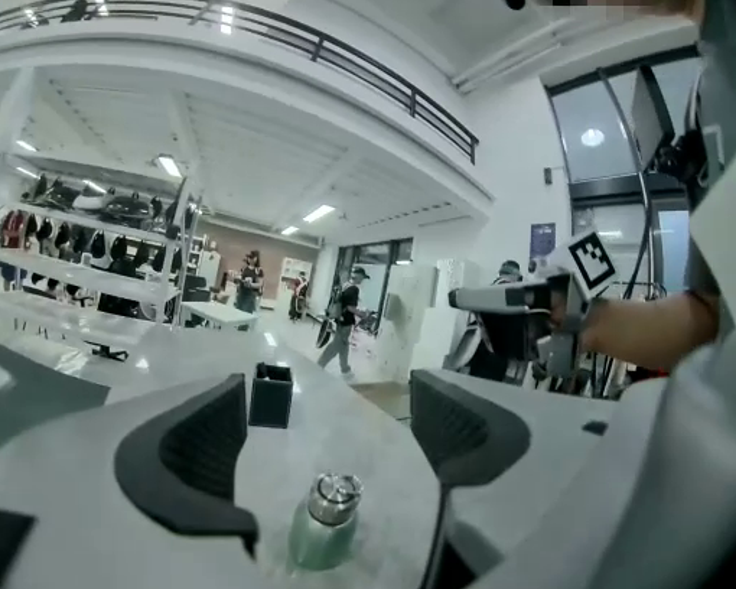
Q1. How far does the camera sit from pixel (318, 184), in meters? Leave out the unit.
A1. 2.988

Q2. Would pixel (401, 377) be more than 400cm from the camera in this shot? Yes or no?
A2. no

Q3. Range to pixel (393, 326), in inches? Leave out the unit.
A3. 142.4

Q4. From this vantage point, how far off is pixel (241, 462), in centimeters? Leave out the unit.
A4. 30.4

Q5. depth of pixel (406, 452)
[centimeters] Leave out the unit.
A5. 45.1

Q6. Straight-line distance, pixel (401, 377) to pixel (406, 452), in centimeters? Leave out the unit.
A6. 303.3

